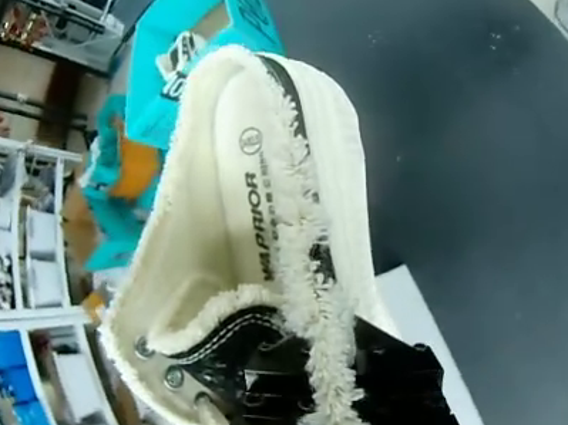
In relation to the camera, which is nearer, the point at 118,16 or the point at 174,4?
the point at 174,4

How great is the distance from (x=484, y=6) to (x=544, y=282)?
408 millimetres

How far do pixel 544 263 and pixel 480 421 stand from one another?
226mm

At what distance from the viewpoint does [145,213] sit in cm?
164.0

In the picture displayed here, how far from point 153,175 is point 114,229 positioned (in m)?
0.370

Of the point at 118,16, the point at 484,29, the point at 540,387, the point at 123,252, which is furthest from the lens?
the point at 123,252

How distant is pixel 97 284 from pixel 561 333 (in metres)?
2.270

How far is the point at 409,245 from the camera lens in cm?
35.0

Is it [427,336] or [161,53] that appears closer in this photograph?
[427,336]

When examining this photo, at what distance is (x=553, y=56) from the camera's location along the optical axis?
24.1cm

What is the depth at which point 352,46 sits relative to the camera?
42.1cm

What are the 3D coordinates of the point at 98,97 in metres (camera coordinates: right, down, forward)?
(-2.285, -1.330, 2.920)

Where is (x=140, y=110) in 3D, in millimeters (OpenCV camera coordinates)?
(-297, -200, 532)

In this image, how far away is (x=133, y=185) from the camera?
1.529 metres

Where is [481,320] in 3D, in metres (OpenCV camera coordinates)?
(0.230, 0.133, 0.286)

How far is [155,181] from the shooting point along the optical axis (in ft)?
5.341

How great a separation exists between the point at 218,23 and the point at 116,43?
127.74 inches

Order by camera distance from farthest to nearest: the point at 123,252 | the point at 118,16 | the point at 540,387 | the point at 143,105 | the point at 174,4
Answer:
the point at 123,252 > the point at 118,16 > the point at 174,4 > the point at 143,105 > the point at 540,387

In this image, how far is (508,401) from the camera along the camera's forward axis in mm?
245

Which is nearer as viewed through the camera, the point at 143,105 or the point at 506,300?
the point at 506,300

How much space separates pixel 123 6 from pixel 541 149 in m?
1.727

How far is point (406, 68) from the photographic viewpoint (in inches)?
14.48

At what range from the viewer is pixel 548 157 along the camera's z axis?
0.252 meters
